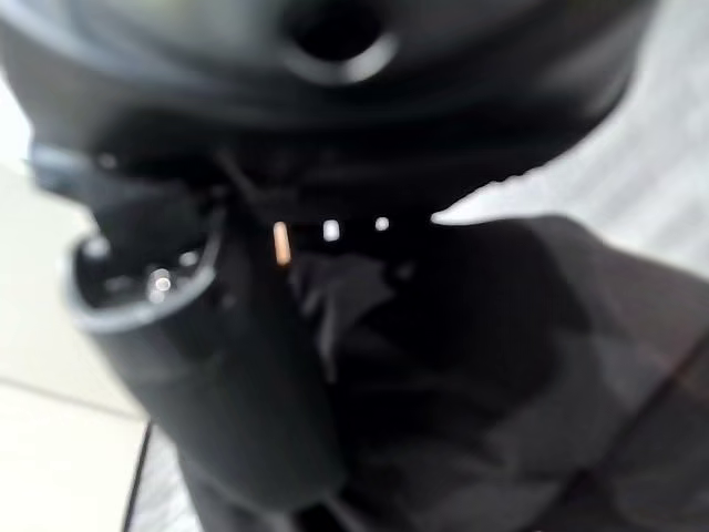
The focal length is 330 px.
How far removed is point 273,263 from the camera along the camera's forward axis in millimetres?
86

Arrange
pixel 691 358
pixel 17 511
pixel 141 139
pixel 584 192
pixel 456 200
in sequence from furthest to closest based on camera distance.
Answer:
1. pixel 17 511
2. pixel 584 192
3. pixel 691 358
4. pixel 456 200
5. pixel 141 139

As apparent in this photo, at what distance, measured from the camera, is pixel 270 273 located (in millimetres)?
83

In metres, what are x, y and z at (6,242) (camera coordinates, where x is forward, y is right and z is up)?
(1.574, -1.660, 0.168)

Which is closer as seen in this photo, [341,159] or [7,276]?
[341,159]

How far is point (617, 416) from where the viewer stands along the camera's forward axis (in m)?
0.121

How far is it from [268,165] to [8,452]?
2.221 m

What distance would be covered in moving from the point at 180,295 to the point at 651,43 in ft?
4.036

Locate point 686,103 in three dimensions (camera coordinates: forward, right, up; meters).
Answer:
(0.702, 0.711, 0.372)

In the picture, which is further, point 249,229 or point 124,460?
point 124,460

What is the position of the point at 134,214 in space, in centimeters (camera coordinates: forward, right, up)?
(6.5, -4.3, 1.2)

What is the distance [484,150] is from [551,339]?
0.318ft

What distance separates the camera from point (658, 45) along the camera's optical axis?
0.801m

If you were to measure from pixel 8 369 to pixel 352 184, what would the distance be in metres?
2.359

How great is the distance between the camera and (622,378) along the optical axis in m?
0.124

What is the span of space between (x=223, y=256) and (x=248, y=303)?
1.3 cm

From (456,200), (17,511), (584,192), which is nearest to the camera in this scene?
(456,200)

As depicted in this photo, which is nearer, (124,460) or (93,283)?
(93,283)

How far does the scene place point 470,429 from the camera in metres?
0.121

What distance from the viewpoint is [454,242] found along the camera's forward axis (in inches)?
5.81

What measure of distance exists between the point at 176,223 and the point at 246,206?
1.5cm

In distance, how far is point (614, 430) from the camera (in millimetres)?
119

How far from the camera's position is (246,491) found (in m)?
0.103
